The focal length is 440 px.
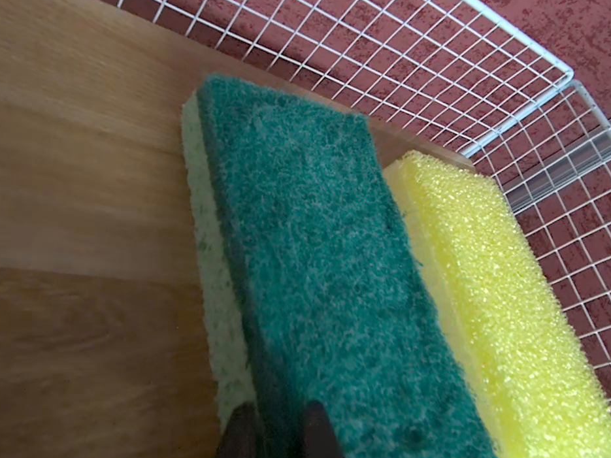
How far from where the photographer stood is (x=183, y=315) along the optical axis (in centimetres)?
11.4

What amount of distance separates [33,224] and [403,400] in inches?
3.88

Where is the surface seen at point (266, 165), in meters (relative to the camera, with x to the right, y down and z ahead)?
(-0.012, -0.018, 0.127)

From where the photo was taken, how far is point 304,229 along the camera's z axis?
12.4 centimetres

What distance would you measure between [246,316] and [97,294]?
3.5cm

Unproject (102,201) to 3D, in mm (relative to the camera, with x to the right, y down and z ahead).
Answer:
(-53, -7, 112)

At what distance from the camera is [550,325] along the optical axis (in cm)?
18.7

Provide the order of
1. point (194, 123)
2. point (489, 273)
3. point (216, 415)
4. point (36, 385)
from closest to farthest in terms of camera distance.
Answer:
point (36, 385), point (216, 415), point (194, 123), point (489, 273)

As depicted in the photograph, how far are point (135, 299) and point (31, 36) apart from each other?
7.9 cm

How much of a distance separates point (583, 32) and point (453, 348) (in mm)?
426

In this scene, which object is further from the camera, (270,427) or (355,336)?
(355,336)

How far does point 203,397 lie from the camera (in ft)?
0.358

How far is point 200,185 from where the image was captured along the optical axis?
0.412ft

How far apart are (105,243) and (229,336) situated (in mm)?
38

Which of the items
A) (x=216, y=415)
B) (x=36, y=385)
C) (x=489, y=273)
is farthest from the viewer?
(x=489, y=273)

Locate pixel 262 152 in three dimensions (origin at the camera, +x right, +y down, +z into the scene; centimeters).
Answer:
(-1.3, -2.1, 12.8)

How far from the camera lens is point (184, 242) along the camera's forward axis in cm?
12.3

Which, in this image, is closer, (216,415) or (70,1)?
(216,415)

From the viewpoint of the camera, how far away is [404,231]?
15.1 centimetres

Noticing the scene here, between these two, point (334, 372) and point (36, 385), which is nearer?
point (36, 385)

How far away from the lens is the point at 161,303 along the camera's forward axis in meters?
0.112

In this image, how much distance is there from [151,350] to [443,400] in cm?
7.8

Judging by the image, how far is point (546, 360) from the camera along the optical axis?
0.173 meters
